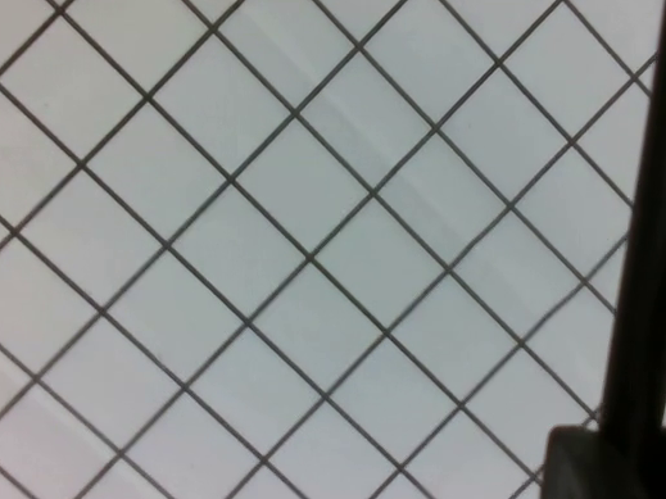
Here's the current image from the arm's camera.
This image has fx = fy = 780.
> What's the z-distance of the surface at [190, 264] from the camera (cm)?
33.4 centimetres
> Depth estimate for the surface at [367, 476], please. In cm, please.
35.0 centimetres
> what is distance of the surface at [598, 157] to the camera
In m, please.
0.354 metres
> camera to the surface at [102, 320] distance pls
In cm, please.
33.2 centimetres
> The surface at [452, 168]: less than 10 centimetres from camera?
no
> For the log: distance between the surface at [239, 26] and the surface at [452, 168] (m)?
0.110 metres
